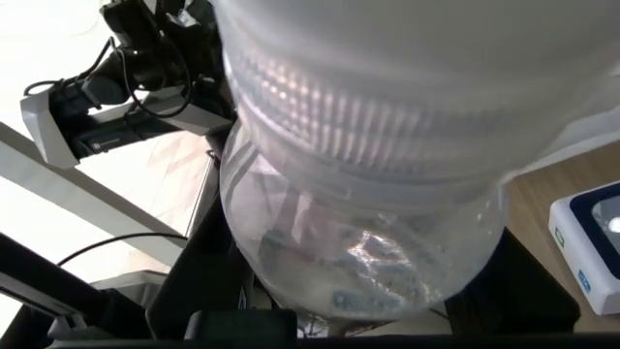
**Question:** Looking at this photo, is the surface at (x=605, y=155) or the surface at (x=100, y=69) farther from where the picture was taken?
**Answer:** Looks like the surface at (x=100, y=69).

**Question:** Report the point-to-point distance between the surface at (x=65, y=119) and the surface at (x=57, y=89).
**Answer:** Close to 4.7 cm.

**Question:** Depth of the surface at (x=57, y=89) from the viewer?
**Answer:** Approximately 47.3 cm.

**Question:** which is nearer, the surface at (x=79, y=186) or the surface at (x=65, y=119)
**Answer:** It's the surface at (x=65, y=119).

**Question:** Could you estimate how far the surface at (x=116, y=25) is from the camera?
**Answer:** 40.0 cm or so.

